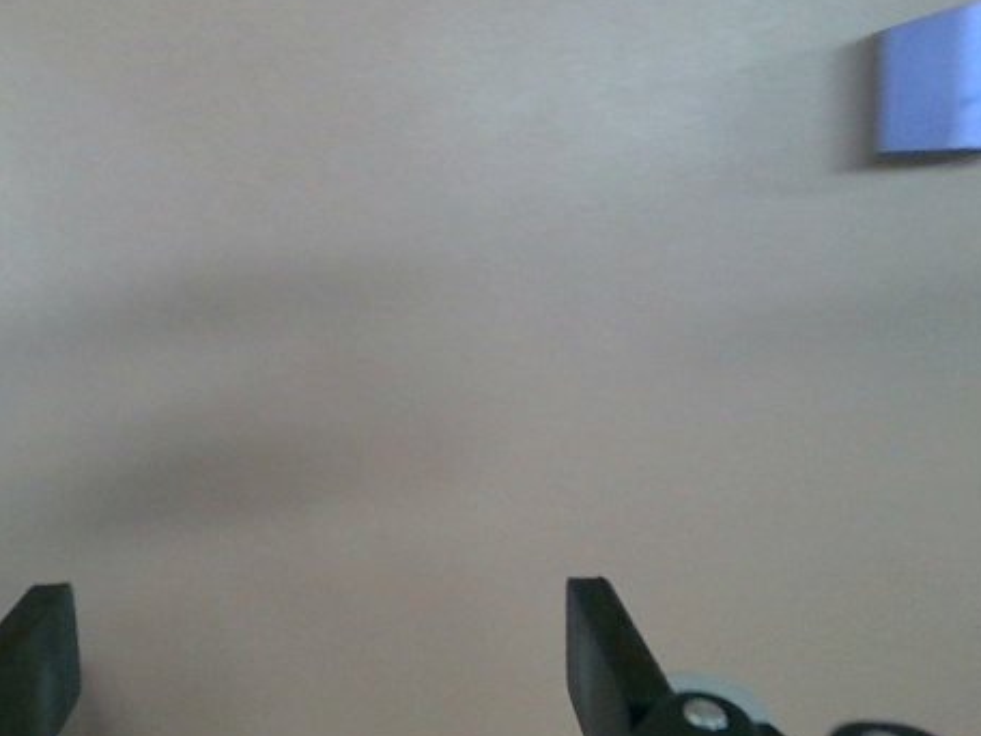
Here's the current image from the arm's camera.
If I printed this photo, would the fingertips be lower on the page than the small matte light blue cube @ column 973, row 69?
yes
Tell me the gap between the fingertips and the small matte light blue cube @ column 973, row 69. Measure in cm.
34.5
